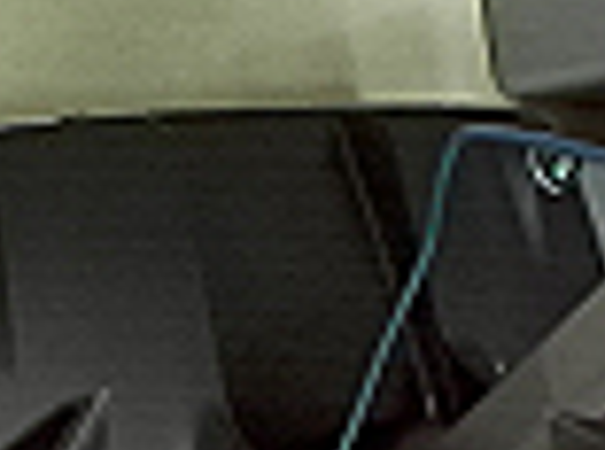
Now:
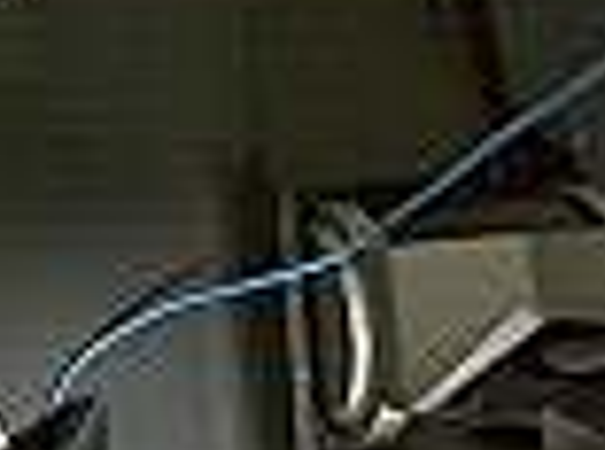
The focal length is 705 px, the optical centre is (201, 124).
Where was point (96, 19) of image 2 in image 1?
[61, 316]
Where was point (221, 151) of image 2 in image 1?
out of view
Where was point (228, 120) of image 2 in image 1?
[204, 415]
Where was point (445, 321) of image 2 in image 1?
out of view
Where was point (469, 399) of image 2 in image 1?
out of view
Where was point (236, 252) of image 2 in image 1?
out of view
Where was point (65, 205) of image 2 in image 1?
out of view
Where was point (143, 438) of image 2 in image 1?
out of view
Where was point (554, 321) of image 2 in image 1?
out of view
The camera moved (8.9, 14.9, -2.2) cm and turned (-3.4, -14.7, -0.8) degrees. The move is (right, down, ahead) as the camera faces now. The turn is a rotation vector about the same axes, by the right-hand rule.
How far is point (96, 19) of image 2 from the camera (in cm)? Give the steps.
Same point in image 1: (61, 316)
Lens distortion: small
Without the rotation = (61, 316) rotated by (3.4, 14.7, 0.8) degrees = (242, 268)
Parallax in y = 268 - 19 = 249 px
Pixels from centre = 268 - 124 = 144 px
Depth = (focal length · move down - pixels from centre · move ahead) / parallax = (705 · 14.9 - 144 · (-2.2)) / 249 = (10504.5 - (-316.8)) / 249 = 10821.3 / 249 = 43.5 cm
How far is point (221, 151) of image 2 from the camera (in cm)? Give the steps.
Same point in image 1: out of view, so can't triangulate
Estimated depth ≈ 42.2 cm
